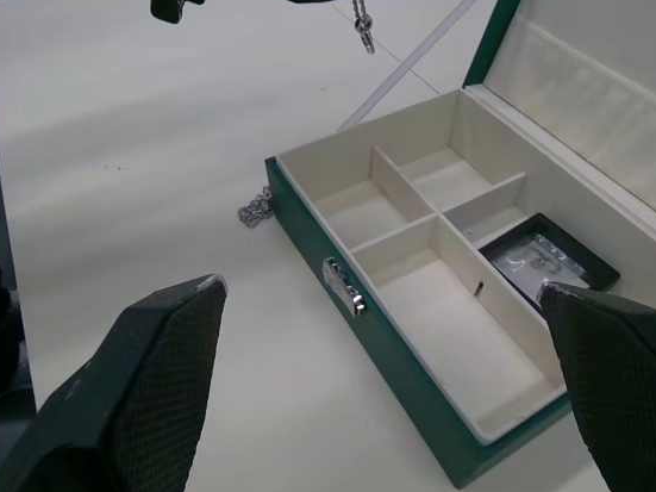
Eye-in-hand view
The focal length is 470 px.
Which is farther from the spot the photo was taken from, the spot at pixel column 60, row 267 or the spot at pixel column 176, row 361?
The spot at pixel column 60, row 267
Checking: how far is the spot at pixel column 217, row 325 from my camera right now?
97 millimetres
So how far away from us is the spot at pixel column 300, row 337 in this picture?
291 millimetres
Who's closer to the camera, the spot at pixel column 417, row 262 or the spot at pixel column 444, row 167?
The spot at pixel column 417, row 262
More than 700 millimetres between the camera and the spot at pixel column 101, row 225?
No
